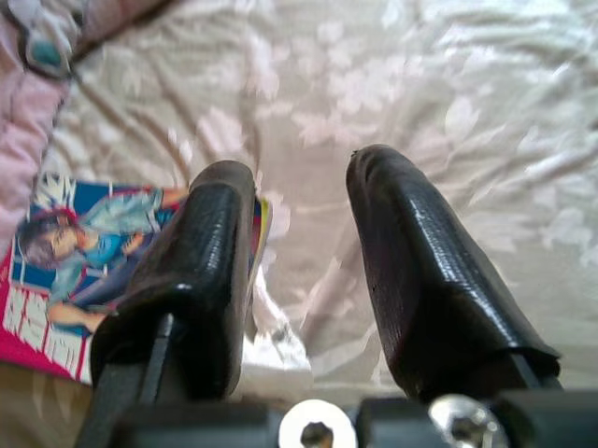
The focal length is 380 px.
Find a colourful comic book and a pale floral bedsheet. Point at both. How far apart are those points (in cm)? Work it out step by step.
Colourful comic book: at (84, 237), depth ≈ 28.4 cm
Pale floral bedsheet: at (478, 88), depth ≈ 30.5 cm
Offset across the image ≈ 33.4 cm
Depth offset = 30.5 − 28.4 = 2.1 cm
Distance = √(offset across the image² + depth offset²) = √(33.4² + 2.1²) = 33.5 cm
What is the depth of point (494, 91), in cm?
30.0
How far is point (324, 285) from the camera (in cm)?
24.9
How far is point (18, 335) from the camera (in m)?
0.255
